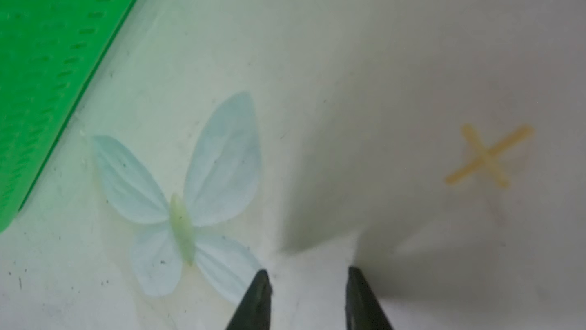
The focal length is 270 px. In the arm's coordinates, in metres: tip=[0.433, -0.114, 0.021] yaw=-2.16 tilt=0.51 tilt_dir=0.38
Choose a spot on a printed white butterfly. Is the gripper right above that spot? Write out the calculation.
Printed white butterfly: at (224, 171)
Spot straight below the gripper: (312, 270)
Gap right in the image ≈ -0.038 m
Gap up in the image ≈ 0.031 m
Image right, in the arm's axes = (cos(yaw), sin(yaw)) = (cos(-2.16), sin(-2.16)) = (-0.556, -0.831)
Image up, in the arm's axes = (-sin(yaw), cos(yaw)) = (0.831, -0.556)
Move = gap right * image right + gap up * image up = -0.038 * (-0.556, -0.831) + 0.031 * (0.831, -0.556) = (0.047, 0.014) m
Target = tip + move = (0.433, -0.114) + (0.047, 0.014) = (0.480, -0.100) m
Distance to move = sqrt(0.047^2 + 0.014^2) = 0.049 m
Lined up (within 0.02 m)? 0.049 >= 0.02, so no
